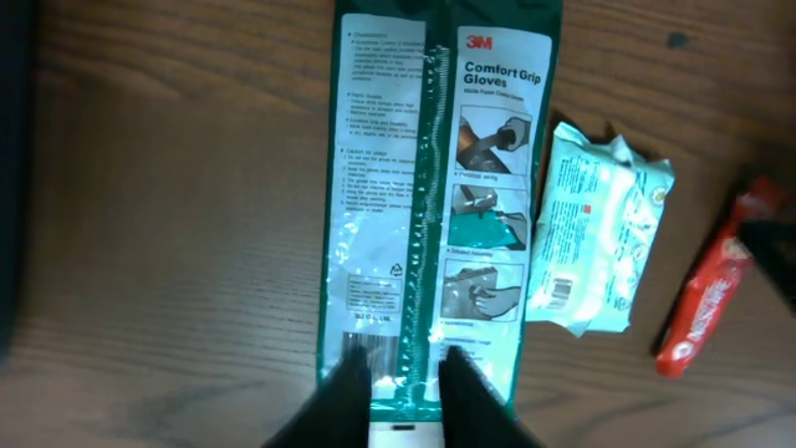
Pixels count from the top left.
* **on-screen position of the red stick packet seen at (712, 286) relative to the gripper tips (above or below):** Above
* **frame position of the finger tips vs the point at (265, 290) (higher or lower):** Lower
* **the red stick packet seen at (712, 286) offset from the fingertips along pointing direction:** 164mm
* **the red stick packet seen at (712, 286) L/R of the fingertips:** Right
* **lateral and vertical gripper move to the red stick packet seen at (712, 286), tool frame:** 220mm right, 91mm down
